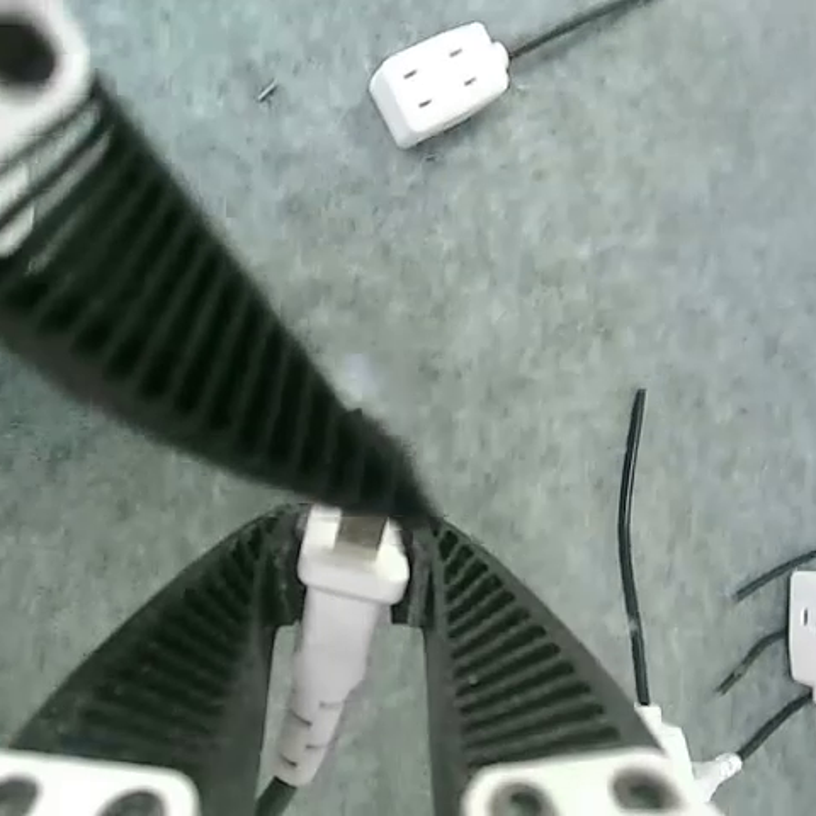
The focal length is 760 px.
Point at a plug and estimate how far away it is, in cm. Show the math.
Pixel: (451, 75)
Endpoints: (381, 111), (505, 50)
Span in pixels = sqrt((505 - 381)^2 + (111 - 50)^2) = 138 px
Physical span ≈ 5.7 cm
Depth = focal length * physical span / span in pixels = 760 * 5.7 / 138 = 31.4 cm
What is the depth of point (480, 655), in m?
0.096
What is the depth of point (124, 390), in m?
0.067
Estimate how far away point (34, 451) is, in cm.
25.7
